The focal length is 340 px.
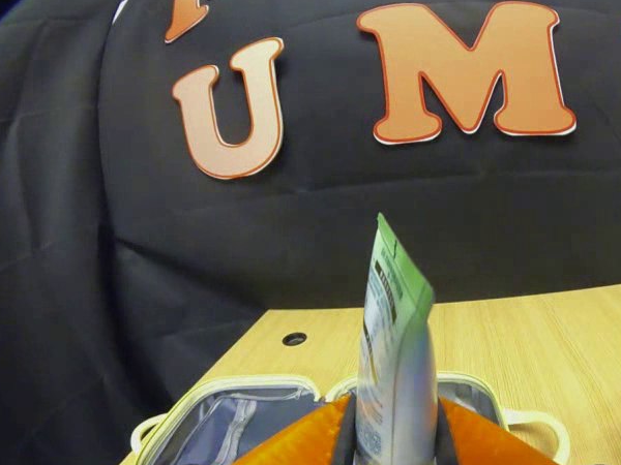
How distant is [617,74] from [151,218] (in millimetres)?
1176

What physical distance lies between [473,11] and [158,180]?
0.833 meters

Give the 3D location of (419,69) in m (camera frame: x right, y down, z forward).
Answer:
(0.173, -0.338, 0.499)

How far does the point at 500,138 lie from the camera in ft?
1.649

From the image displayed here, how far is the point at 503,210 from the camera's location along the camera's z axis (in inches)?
21.91

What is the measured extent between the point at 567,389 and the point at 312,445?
474mm

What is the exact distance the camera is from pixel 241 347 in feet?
2.346

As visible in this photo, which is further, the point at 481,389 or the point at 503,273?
the point at 503,273

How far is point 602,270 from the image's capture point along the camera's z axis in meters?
0.515

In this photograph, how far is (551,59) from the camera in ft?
1.294

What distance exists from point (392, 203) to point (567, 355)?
1.544 ft

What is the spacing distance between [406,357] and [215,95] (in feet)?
2.409

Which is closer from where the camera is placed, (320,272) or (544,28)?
(544,28)

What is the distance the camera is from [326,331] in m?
0.704

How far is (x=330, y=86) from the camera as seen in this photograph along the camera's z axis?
570 millimetres

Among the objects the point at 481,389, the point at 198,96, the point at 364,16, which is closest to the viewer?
the point at 481,389

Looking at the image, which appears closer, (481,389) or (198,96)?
(481,389)

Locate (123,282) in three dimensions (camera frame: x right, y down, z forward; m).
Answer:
(-0.579, 0.153, 0.870)

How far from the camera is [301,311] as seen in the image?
2.720 feet

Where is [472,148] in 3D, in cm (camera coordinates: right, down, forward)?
(28.7, -18.3, 53.0)

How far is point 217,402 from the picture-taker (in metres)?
0.464

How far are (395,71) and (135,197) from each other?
771mm

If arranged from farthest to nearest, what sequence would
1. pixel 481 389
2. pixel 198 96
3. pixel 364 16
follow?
1. pixel 198 96
2. pixel 364 16
3. pixel 481 389
